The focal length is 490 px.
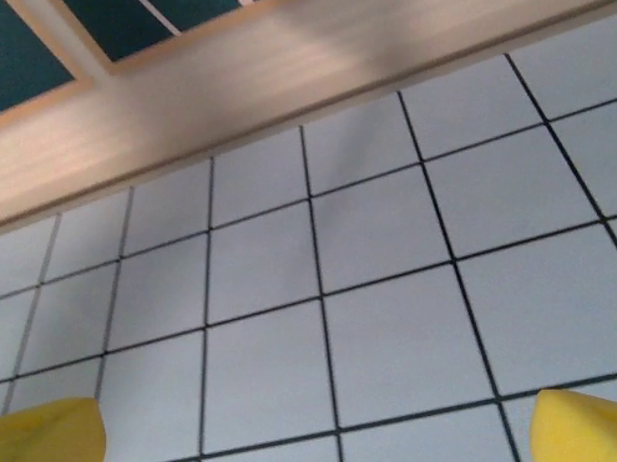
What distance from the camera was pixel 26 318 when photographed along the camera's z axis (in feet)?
1.58

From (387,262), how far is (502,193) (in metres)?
0.10

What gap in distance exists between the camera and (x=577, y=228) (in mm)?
332

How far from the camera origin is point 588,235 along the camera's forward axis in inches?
12.84

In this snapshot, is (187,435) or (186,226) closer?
(187,435)

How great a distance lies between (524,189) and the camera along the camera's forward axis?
0.36m

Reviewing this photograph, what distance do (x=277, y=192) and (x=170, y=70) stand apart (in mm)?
161

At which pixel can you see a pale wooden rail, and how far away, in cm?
(216, 99), 50.3 cm

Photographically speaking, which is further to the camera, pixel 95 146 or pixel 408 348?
pixel 95 146

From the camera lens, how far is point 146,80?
1.584ft

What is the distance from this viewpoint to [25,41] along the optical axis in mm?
447

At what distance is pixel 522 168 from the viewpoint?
37.5 centimetres

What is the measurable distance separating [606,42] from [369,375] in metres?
0.34

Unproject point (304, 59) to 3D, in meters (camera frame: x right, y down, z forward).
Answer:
(-0.004, -0.166, 0.478)

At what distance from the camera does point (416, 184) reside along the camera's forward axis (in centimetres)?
40.1

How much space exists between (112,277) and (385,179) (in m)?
0.27

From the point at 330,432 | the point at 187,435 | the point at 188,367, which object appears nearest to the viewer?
the point at 330,432

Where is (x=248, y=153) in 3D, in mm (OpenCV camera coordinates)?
(-61, -78, 500)
